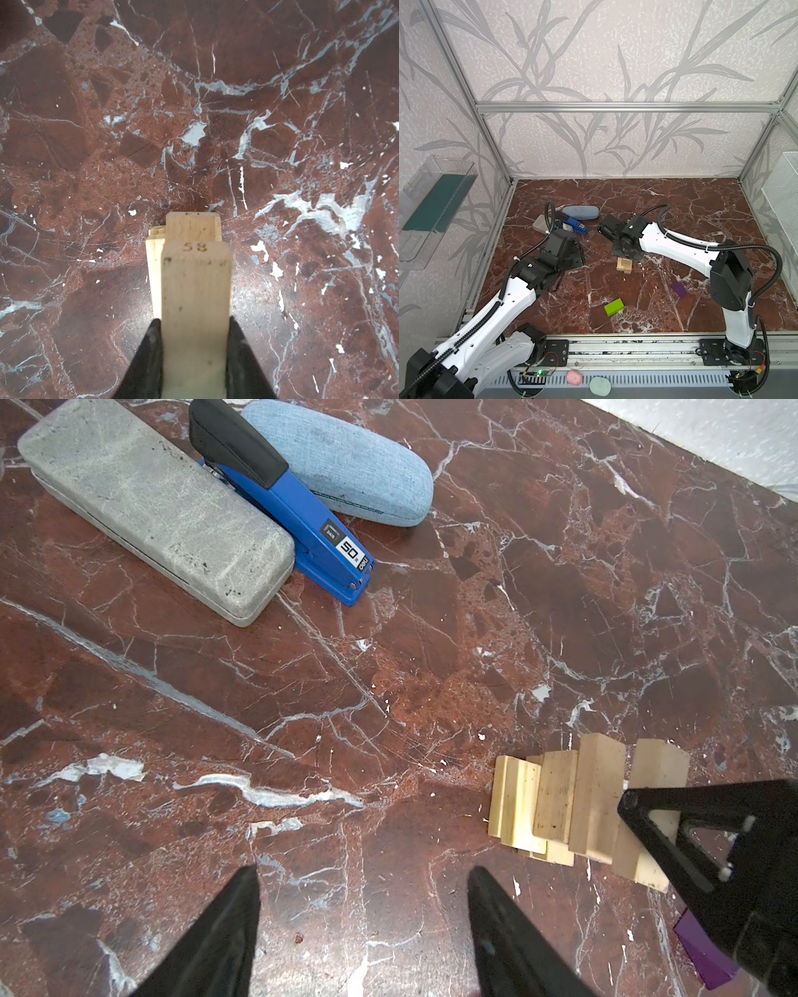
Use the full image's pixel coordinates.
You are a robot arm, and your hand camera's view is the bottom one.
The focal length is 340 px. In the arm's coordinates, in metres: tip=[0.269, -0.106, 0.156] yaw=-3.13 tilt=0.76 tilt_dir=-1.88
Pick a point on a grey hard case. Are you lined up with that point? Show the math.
Grey hard case: pixel (155, 508)
Spot straight below the gripper: (303, 831)
Gap right in the image ~ -0.105 m
Gap up in the image ~ 0.190 m
Image right, in the arm's axes = (cos(yaw), sin(yaw)) = (cos(-3.13), sin(-3.13)) = (-1.000, -0.012)
Image up, in the arm's axes = (-sin(yaw), cos(yaw)) = (0.012, -1.000)
Move = gap right * image right + gap up * image up = -0.105 * (-1.000, -0.012) + 0.190 * (0.012, -1.000) = (0.107, -0.189) m
New position = tip + move = (0.269, -0.106) + (0.107, -0.189) = (0.376, -0.295) m
Length of the move = sqrt(0.107**2 + (-0.189)**2) = 0.217 m
Lined up (within 0.02 m)? 0.217 >= 0.02, so no
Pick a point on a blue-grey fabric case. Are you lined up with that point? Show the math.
Blue-grey fabric case: pixel (341, 461)
Spot straight below the gripper: (303, 831)
Gap right in the image ~ 0.014 m
Gap up in the image ~ 0.253 m
Image right, in the arm's axes = (cos(yaw), sin(yaw)) = (cos(-3.13), sin(-3.13)) = (-1.000, -0.012)
Image up, in the arm's axes = (-sin(yaw), cos(yaw)) = (0.012, -1.000)
Move = gap right * image right + gap up * image up = 0.014 * (-1.000, -0.012) + 0.253 * (0.012, -1.000) = (-0.011, -0.253) m
New position = tip + move = (0.269, -0.106) + (-0.011, -0.253) = (0.258, -0.359) m
Length of the move = sqrt((-0.011)**2 + (-0.253)**2) = 0.253 m
Lined up (within 0.02 m)? 0.253 >= 0.02, so no
